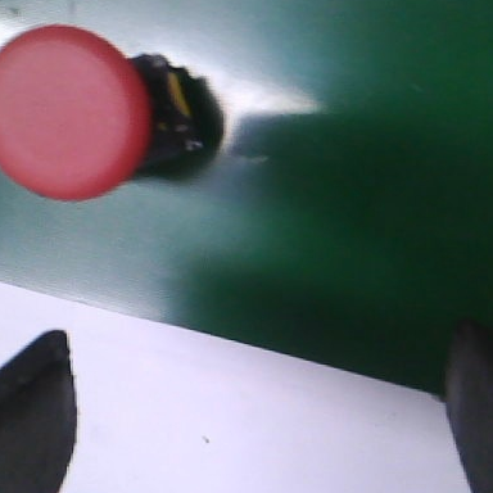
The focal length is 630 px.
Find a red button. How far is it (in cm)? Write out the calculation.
Pixel: (63, 104)
Edge pixels: (63, 26), (63, 199)
Span in the image = 199 - 26 = 173 px
Actual span ≈ 3.5 cm
Distance = focal length × actual span / span in the image = 630 × 3.5 / 173 = 12.7 cm
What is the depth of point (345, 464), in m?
0.290
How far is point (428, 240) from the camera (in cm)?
20.6
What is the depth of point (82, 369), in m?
0.293
